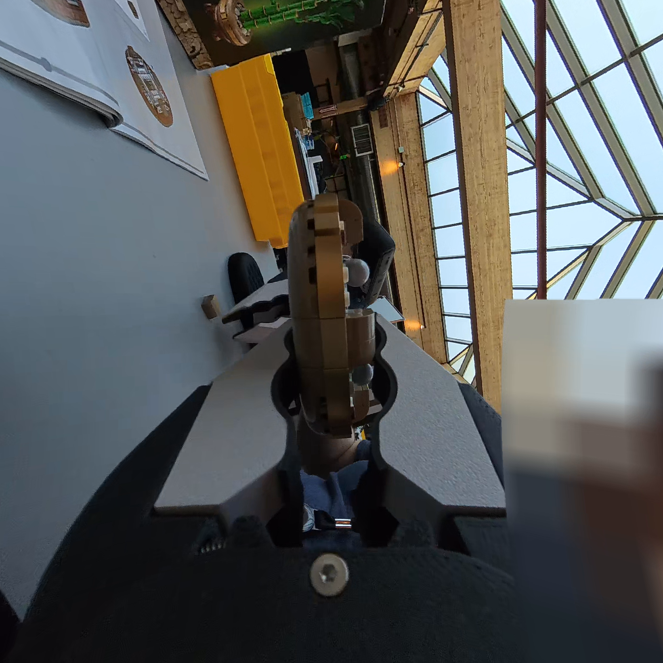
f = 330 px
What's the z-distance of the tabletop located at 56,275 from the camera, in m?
Around 0.144 m.
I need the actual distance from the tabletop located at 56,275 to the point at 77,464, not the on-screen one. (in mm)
That's roughly 80 mm.
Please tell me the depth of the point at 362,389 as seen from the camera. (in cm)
11.5 cm, roughly.
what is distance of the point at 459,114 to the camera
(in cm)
410.9 cm, roughly.
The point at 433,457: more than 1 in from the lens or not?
Yes
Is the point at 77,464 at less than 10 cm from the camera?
No
